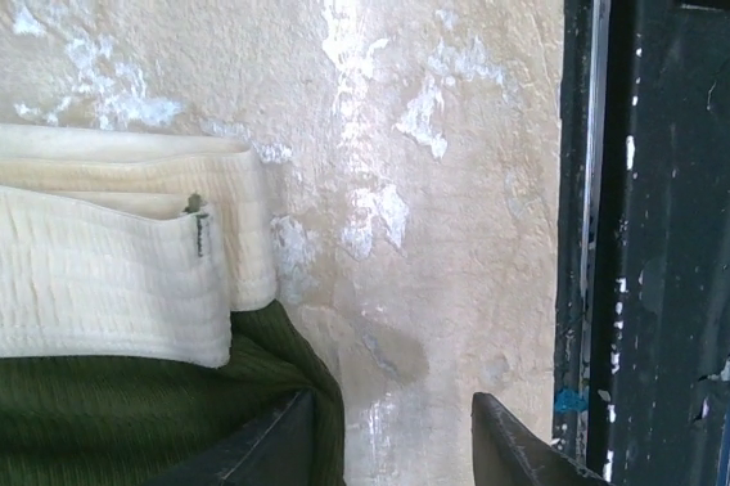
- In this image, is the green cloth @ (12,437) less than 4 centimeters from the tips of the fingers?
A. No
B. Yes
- A. No
